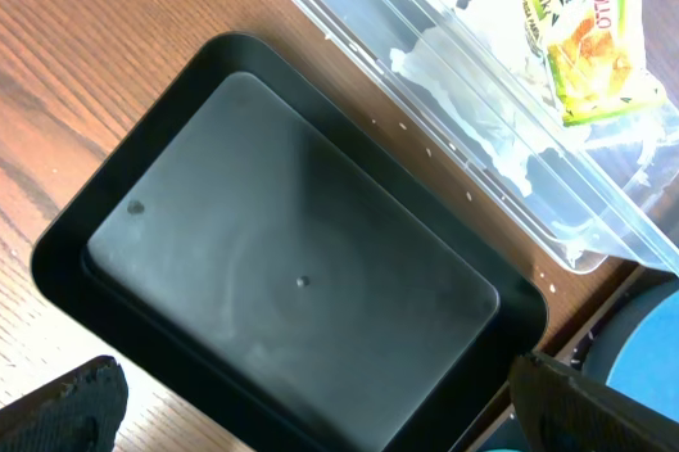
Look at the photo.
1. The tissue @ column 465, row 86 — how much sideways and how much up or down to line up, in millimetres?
Right by 81 mm, up by 43 mm
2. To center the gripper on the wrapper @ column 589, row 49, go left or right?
Right
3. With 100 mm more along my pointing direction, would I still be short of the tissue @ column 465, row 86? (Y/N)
Y
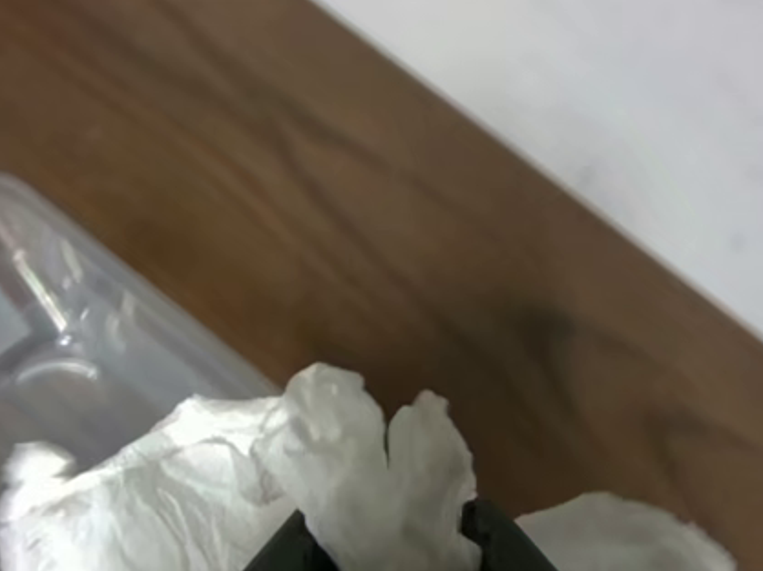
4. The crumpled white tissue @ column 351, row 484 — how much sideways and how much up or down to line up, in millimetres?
Left by 5 mm, up by 14 mm
